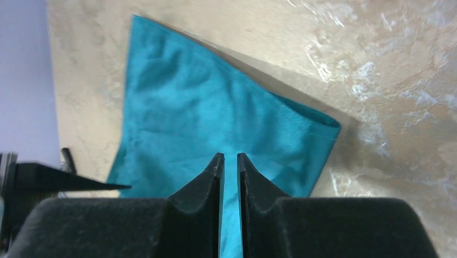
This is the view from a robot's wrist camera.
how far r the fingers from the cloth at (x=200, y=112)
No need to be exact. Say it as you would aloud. three inches
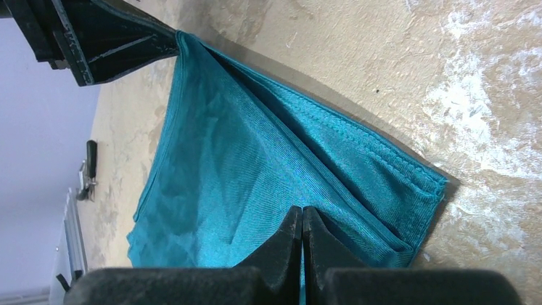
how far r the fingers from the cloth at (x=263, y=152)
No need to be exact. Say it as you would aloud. two inches
